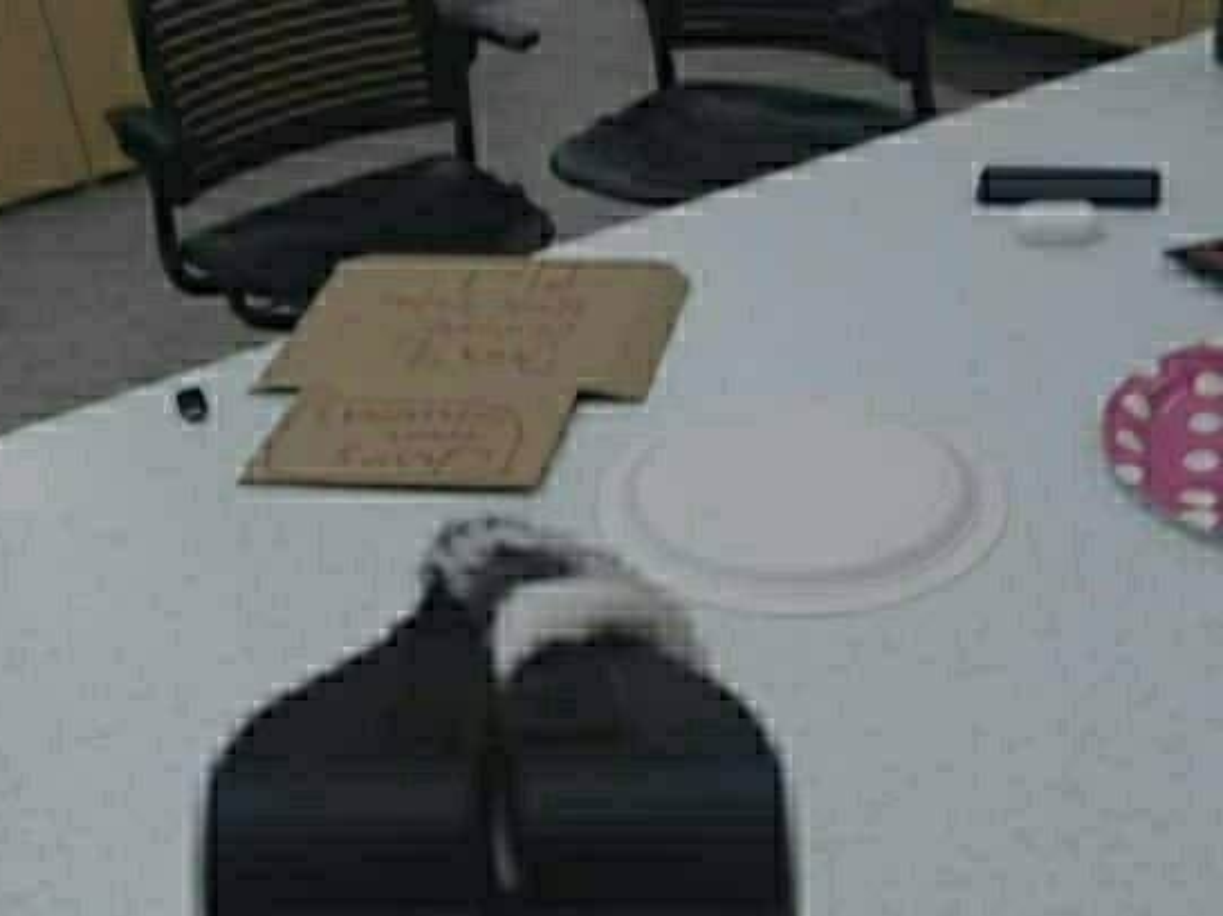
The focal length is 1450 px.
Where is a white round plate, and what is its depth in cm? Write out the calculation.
Location: (815, 506)
Opposite edges: (600, 509), (1006, 509)
Size in the image = 1006 - 600 = 406 px
Physical size ≈ 20.4 cm
Distance = focal length * physical size / size in the image = 1450 * 20.4 / 406 = 72.9 cm
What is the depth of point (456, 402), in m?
0.85
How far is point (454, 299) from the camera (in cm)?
96.6
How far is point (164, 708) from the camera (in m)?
0.66
